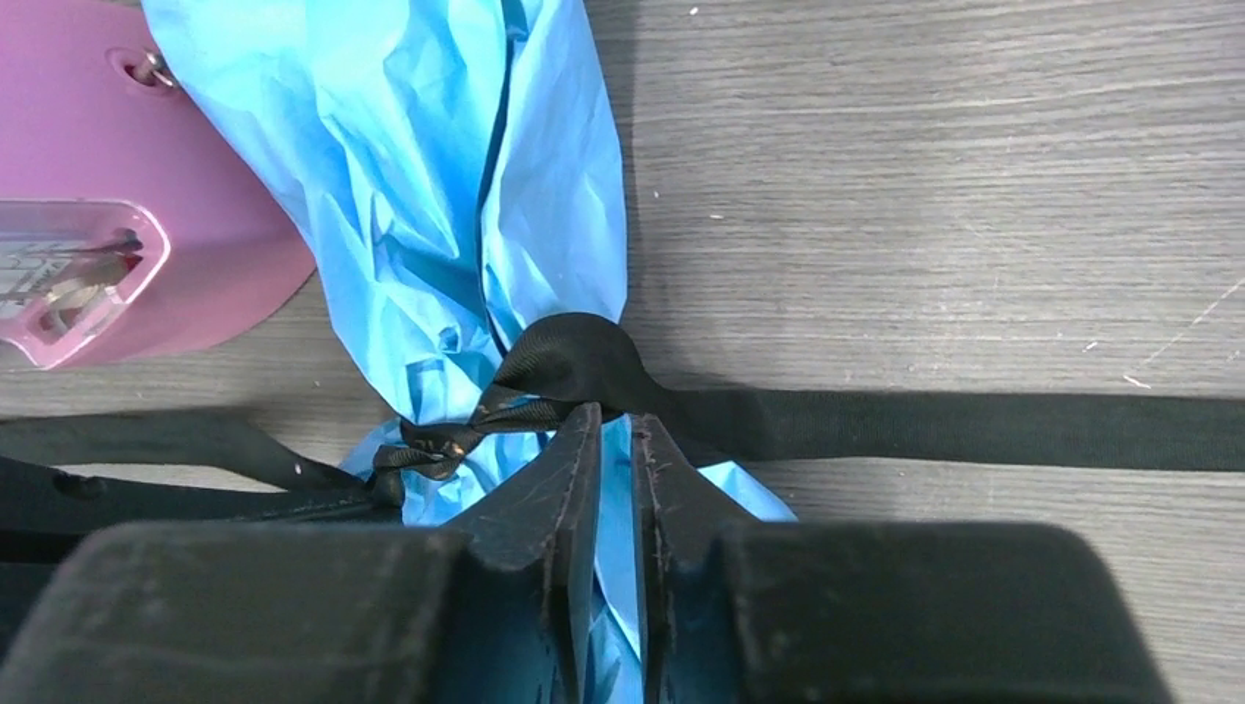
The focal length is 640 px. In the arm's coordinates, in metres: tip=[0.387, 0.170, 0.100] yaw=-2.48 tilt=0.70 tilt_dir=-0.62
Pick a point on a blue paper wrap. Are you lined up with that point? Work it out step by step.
Blue paper wrap: at (413, 116)
Where the gripper would land if it went straight down: (672, 351)
Offset right in the image ~ -0.048 m
Offset up in the image ~ 0.070 m
Image right, in the arm's axes = (cos(yaw), sin(yaw)) = (cos(-2.48), sin(-2.48)) = (-0.789, -0.614)
Image up, in the arm's axes = (-sin(yaw), cos(yaw)) = (0.614, -0.789)
Move = offset right * image right + offset up * image up = -0.048 * (-0.789, -0.614) + 0.070 * (0.614, -0.789) = (0.081, -0.026) m
New position = tip + move = (0.387, 0.170) + (0.081, -0.026) = (0.468, 0.144) m
Length of the move = sqrt(0.081**2 + (-0.026)**2) = 0.085 m
Lined up (within 0.02 m)? 0.085 >= 0.02, so no
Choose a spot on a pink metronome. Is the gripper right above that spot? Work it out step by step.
Pink metronome: at (153, 250)
Where the gripper would land if it went straight down: (672, 351)
Offset right in the image ~ -0.146 m
Offset up in the image ~ 0.037 m
Image right, in the arm's axes = (cos(yaw), sin(yaw)) = (cos(-2.48), sin(-2.48)) = (-0.789, -0.614)
Image up, in the arm's axes = (-sin(yaw), cos(yaw)) = (0.614, -0.789)
Move = offset right * image right + offset up * image up = -0.146 * (-0.789, -0.614) + 0.037 * (0.614, -0.789) = (0.138, 0.060) m
New position = tip + move = (0.387, 0.170) + (0.138, 0.060) = (0.525, 0.230) m
Length of the move = sqrt(0.138**2 + 0.060**2) = 0.150 m
Lined up (within 0.02 m)? 0.150 >= 0.02, so no
